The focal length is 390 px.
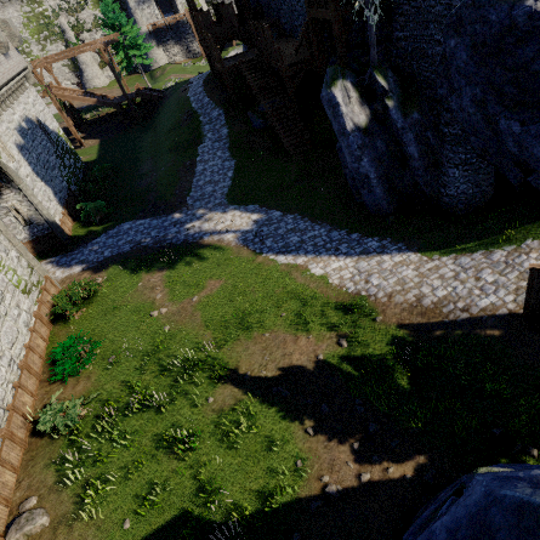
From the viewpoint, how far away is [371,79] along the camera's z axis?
1612 centimetres

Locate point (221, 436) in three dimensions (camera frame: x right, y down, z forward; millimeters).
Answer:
(-1402, 4974, 12105)

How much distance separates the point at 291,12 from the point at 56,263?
23.8 metres

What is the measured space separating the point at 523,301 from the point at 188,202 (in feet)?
63.5

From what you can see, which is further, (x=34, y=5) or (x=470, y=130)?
(x=34, y=5)

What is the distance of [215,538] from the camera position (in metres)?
10.1

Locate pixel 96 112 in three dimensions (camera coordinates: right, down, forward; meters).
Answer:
(-20.13, -18.58, 46.74)

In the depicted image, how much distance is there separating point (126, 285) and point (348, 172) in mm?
12272

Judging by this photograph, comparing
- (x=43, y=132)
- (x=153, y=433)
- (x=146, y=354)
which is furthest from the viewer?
(x=43, y=132)

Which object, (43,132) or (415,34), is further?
(43,132)

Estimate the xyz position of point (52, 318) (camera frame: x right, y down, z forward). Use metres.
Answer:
(-9.98, 2.20, 19.17)

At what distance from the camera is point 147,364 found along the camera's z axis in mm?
15550

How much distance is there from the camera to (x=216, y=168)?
26156 millimetres

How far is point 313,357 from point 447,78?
1087 centimetres

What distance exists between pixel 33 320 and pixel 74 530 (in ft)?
32.5

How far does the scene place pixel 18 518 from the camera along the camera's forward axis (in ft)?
39.9

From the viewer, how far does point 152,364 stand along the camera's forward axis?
15468mm

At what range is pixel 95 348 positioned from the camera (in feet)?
56.3

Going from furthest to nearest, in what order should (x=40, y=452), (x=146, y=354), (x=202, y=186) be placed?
(x=202, y=186), (x=146, y=354), (x=40, y=452)

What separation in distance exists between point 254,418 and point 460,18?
43.8 feet

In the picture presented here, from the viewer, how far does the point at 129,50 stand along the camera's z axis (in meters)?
43.5

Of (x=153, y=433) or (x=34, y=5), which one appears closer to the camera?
(x=153, y=433)

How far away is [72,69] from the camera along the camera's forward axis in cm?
6026
